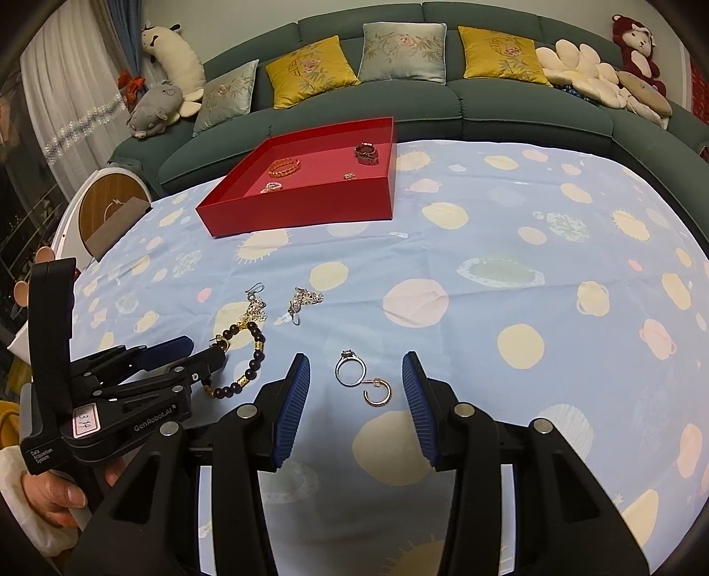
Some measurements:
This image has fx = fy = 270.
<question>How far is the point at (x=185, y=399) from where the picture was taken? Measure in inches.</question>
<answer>I'd estimate 4.7in.</answer>
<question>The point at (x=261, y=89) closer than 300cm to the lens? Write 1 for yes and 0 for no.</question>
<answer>1</answer>
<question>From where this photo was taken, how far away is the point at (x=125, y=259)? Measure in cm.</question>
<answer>Around 38.0cm.</answer>
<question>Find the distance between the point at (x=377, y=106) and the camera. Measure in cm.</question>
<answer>I'd say 79.3cm.</answer>
